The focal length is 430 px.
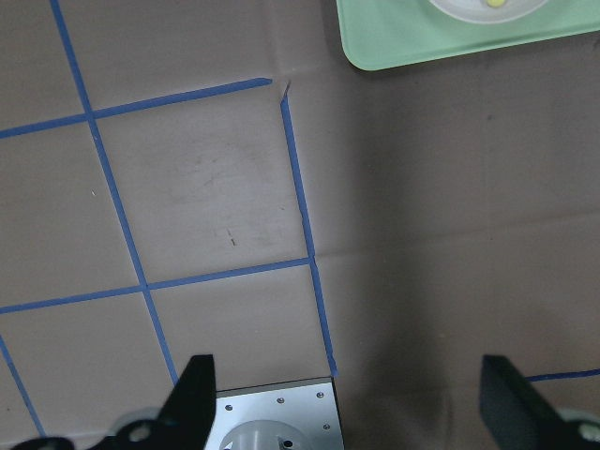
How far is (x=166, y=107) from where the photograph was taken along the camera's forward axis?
0.542 meters

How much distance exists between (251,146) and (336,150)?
0.354 ft

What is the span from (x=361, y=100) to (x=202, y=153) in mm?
212

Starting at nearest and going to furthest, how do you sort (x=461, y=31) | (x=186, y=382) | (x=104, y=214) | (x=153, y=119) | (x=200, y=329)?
1. (x=186, y=382)
2. (x=461, y=31)
3. (x=153, y=119)
4. (x=104, y=214)
5. (x=200, y=329)

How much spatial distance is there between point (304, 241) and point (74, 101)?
341 mm

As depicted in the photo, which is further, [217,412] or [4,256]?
[217,412]

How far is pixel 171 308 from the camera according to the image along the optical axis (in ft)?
2.047

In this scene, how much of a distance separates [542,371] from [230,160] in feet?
1.797

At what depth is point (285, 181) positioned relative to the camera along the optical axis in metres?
0.566

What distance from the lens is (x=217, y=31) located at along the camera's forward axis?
0.515 m

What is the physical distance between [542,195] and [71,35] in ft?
2.040

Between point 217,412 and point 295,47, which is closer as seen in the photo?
point 295,47

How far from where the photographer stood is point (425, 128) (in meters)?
0.543

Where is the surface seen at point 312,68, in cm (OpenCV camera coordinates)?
(1.0, -18.8, 52.6)

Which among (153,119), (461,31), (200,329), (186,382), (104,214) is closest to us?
(186,382)

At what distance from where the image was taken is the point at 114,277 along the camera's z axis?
0.611 meters

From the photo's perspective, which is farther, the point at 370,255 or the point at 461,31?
the point at 370,255

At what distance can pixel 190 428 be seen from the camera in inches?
4.71

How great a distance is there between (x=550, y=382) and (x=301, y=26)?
0.618 meters

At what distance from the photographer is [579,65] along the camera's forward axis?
1.697 ft

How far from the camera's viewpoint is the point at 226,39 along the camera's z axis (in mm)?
518

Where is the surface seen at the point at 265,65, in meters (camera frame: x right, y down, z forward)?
(-0.046, -0.193, 0.525)

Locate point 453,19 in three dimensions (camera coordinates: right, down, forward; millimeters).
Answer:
(174, -239, 504)
